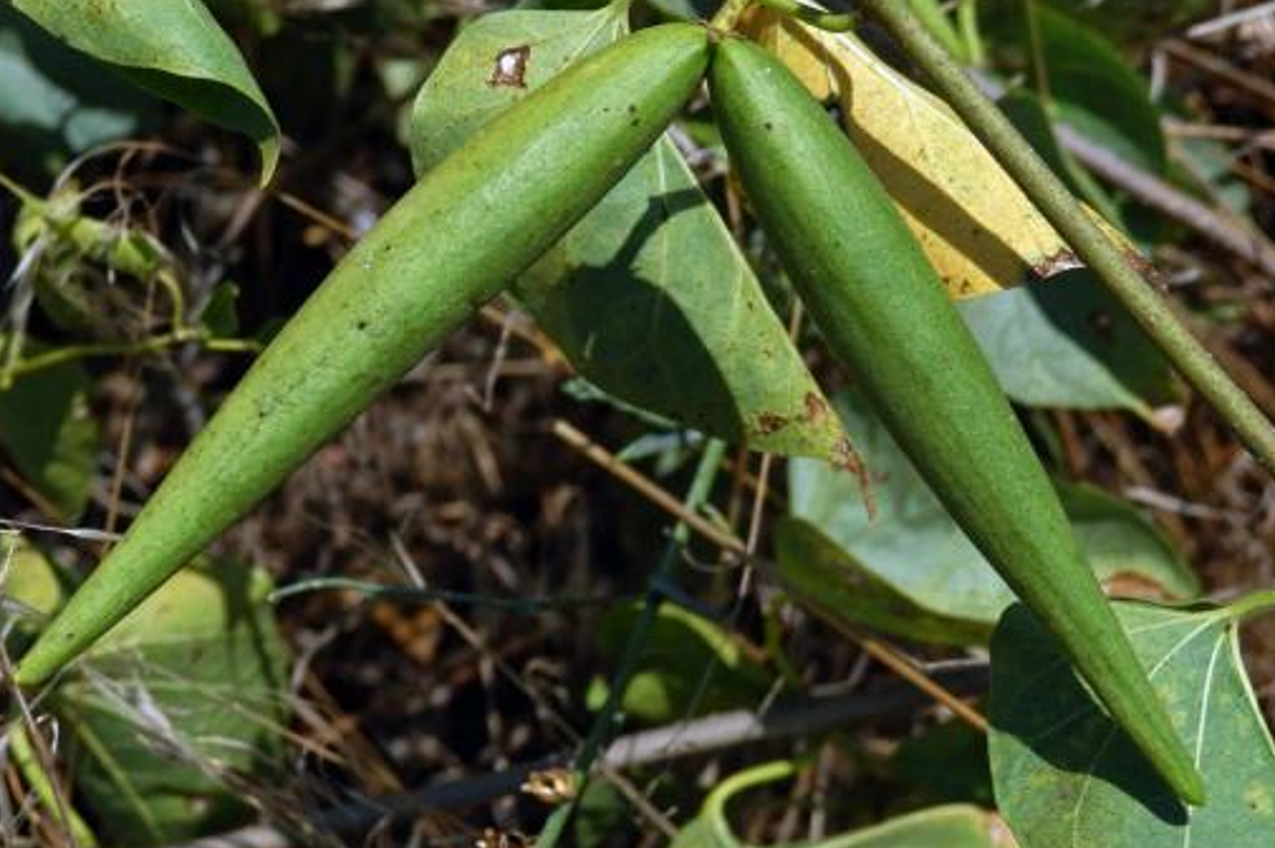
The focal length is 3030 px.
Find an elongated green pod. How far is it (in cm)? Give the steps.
Pixel: (922, 374)
Edges: (718, 49), (1195, 798)
Apparent size = √((1195 − 718)² + (798 − 49)²) = 888 px
True size ≈ 8.3 cm
Depth = focal length × true size ÷ apparent size = 3030 × 8.3 ÷ 888 = 28.3 cm
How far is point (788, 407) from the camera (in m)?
0.33
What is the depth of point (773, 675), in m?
0.44
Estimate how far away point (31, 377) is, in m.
0.44
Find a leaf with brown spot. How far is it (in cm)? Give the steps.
Pixel: (634, 258)
Edges: (463, 31), (791, 455)
Apparent size = √((791 − 463)² + (455 − 31)²) = 536 px
True size ≈ 6.0 cm
Depth = focal length × true size ÷ apparent size = 3030 × 6.0 ÷ 536 = 33.9 cm
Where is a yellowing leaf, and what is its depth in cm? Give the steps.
Pixel: (922, 160)
Edges: (761, 8), (1033, 276)
Apparent size = √((1033 − 761)² + (276 − 8)²) = 382 px
True size ≈ 4.1 cm
Depth = focal length × true size ÷ apparent size = 3030 × 4.1 ÷ 382 = 32.5 cm
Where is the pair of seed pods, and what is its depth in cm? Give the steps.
Pixel: (544, 208)
Edges: (291, 319), (988, 369)
Apparent size = √((988 − 291)² + (369 − 319)²) = 699 px
True size ≈ 6.5 cm
Depth = focal length × true size ÷ apparent size = 3030 × 6.5 ÷ 699 = 28.2 cm
